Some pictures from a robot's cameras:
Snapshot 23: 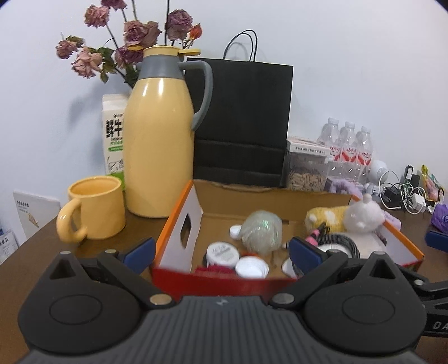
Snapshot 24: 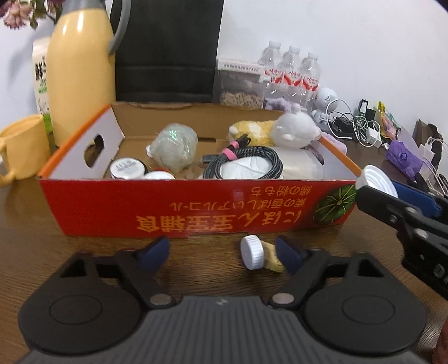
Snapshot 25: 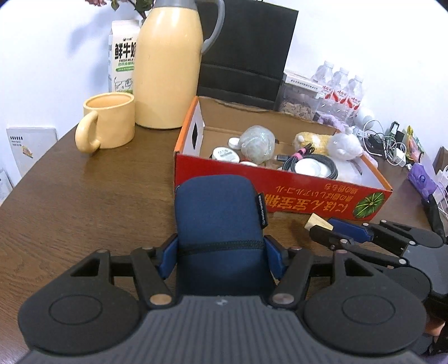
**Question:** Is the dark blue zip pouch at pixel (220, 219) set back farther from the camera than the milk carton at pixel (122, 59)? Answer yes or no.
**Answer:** No.

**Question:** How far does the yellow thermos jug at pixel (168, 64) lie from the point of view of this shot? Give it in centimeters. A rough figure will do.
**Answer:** 33 centimetres.

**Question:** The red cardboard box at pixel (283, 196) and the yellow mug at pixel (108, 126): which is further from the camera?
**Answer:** The yellow mug sits farther back.

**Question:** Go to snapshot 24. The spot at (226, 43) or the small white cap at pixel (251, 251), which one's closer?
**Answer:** The small white cap at pixel (251, 251), by the look of it.

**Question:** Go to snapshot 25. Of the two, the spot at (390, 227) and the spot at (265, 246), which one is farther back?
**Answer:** It's the spot at (390, 227).

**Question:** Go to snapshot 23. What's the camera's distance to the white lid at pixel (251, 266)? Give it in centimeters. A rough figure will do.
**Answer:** 24 centimetres from the camera.

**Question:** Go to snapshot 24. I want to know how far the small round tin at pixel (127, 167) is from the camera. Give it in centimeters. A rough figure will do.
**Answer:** It's about 22 centimetres away.

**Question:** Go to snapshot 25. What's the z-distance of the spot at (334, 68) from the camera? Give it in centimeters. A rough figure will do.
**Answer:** I'd estimate 53 centimetres.

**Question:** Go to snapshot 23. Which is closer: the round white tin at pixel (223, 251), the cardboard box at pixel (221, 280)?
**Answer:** Looks like the cardboard box.

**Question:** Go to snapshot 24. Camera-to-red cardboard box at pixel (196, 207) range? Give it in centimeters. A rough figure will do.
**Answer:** I'd say 17 centimetres.

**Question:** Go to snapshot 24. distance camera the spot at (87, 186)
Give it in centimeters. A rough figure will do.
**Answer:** It's 13 centimetres away.

